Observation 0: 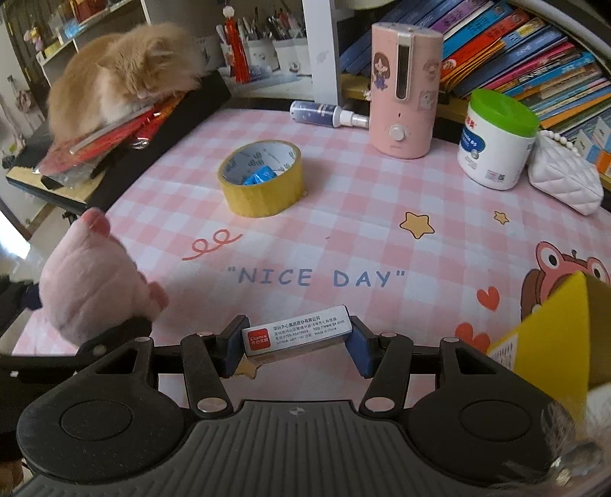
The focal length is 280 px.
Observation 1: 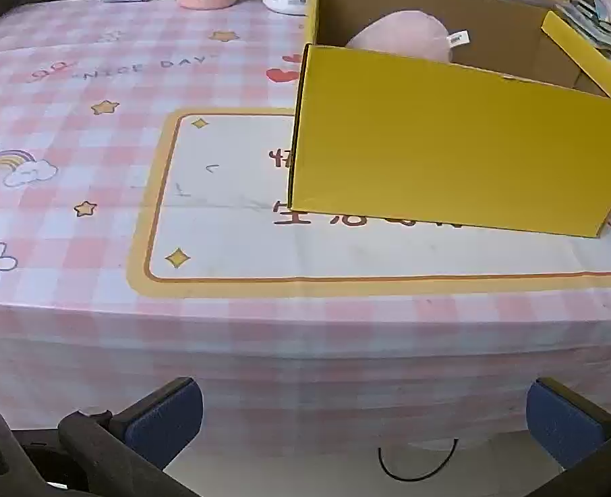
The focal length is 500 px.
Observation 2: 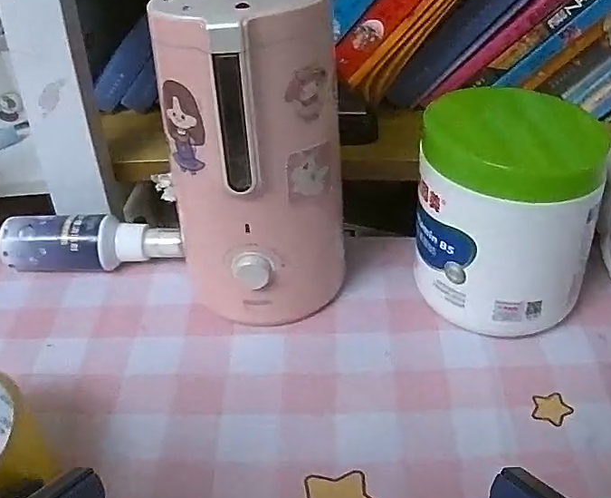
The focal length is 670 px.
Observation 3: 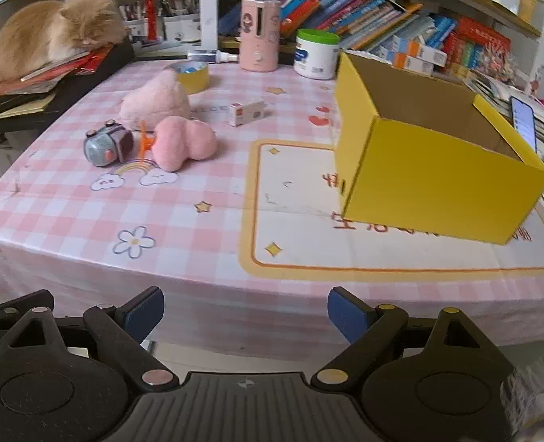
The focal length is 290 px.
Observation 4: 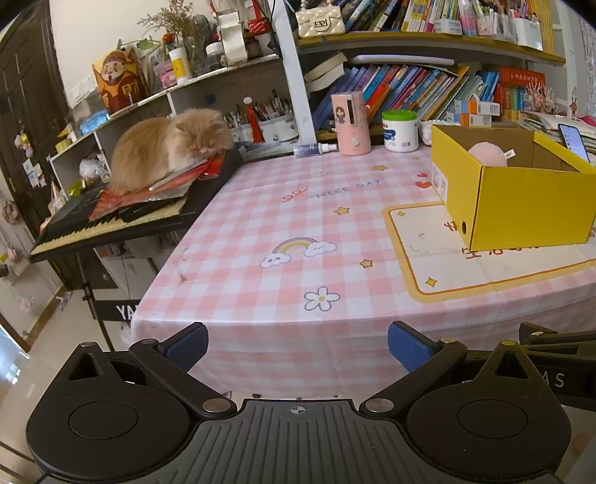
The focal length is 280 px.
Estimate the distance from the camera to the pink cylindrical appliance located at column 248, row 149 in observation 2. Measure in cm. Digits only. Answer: 28.3
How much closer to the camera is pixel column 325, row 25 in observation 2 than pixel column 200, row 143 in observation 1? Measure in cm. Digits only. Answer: 10.5
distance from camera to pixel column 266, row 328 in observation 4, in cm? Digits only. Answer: 29.9
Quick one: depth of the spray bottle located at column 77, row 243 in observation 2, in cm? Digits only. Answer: 37.4
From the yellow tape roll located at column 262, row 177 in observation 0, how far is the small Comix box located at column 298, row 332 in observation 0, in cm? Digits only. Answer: 18.6
